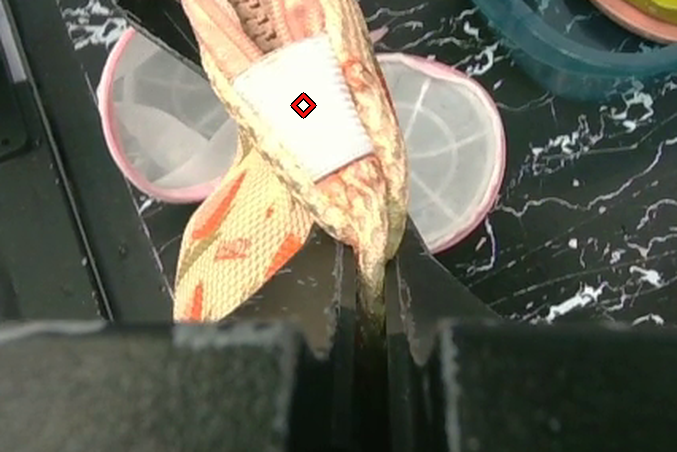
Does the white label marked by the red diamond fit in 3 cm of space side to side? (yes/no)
yes

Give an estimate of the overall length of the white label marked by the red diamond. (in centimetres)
approximately 2.3 cm

